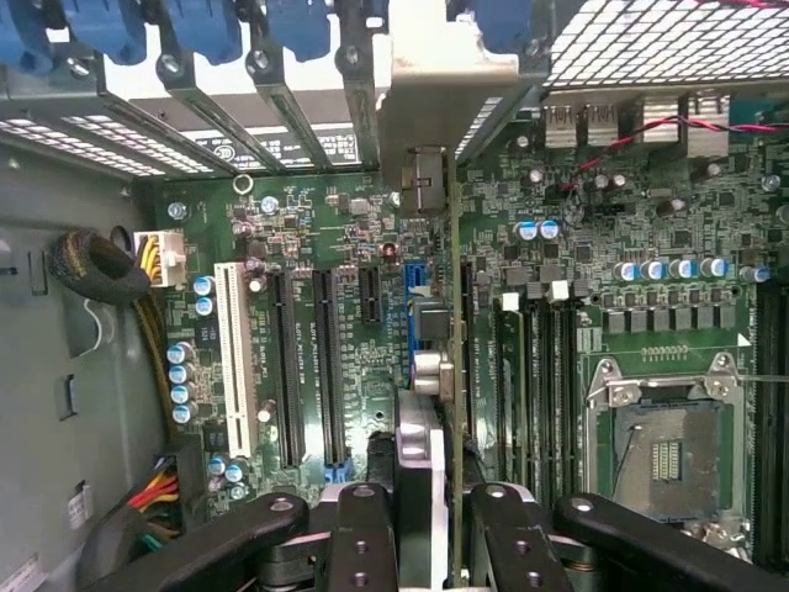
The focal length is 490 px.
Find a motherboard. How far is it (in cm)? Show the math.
Pixel: (609, 280)
Edges: (165, 299), (757, 344)
Span in the image = sqrt((757 - 165)^2 + (344 - 299)^2) = 594 px
Real span: about 27.7 cm
Depth = focal length * real span / span in the image = 490 * 27.7 / 594 = 22.9 cm
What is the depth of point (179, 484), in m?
0.203
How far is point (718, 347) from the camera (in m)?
0.226
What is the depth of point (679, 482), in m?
0.230
